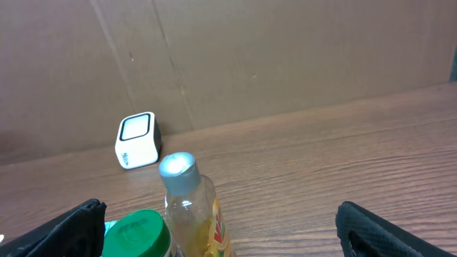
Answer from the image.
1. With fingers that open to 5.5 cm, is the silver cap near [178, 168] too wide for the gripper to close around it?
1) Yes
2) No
2
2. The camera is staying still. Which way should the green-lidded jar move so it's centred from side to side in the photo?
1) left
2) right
2
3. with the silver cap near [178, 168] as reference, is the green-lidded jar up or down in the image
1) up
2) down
2
